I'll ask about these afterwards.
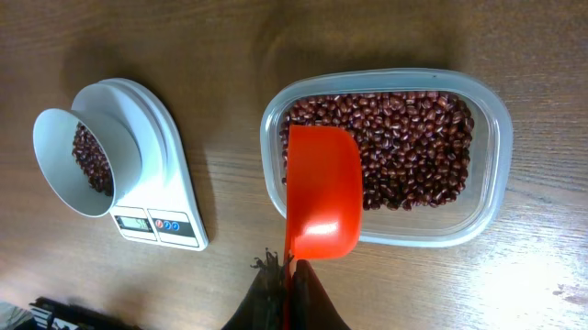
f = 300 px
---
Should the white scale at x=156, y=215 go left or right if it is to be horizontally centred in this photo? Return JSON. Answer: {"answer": "right"}
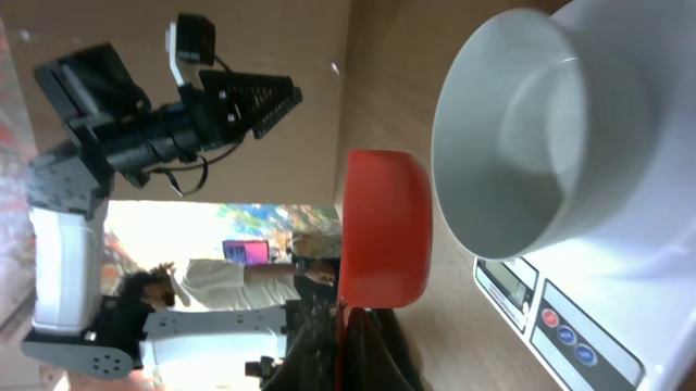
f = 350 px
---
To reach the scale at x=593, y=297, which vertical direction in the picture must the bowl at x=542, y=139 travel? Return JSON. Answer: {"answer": "down"}
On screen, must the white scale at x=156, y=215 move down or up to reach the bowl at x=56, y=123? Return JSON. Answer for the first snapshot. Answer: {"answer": "up"}
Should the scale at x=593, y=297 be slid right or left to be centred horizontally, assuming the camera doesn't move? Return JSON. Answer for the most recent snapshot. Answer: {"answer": "left"}
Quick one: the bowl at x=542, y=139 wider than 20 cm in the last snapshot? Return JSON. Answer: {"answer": false}
